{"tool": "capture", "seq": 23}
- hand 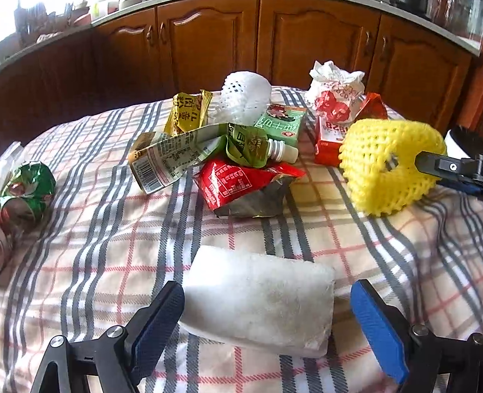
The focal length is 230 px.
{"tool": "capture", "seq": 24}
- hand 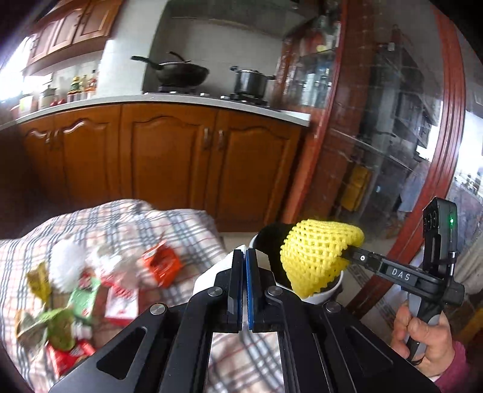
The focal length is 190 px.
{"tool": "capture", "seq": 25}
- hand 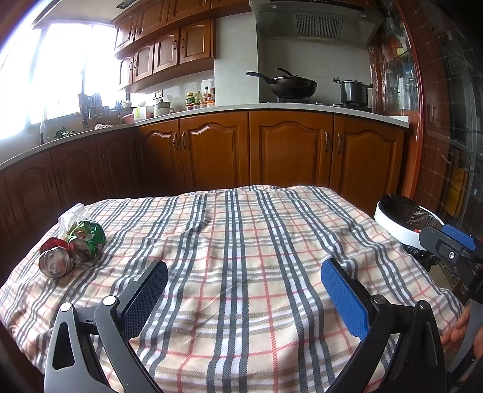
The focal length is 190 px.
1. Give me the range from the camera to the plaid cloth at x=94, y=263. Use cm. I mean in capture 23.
The camera is 15.5 cm from the plaid cloth at x=94, y=263.
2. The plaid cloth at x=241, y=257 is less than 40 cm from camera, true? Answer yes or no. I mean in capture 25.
yes
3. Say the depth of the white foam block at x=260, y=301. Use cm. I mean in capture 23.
10.9 cm from the camera.
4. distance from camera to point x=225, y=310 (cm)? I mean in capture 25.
Roughly 18.1 cm from the viewpoint.
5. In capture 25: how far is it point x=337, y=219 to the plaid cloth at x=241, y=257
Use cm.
About 20.9 cm.
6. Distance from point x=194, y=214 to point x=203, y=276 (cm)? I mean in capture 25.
Around 18.9 cm.
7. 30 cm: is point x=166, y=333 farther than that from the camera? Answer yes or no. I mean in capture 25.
no
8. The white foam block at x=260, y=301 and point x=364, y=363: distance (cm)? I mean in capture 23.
It's about 7.1 cm.
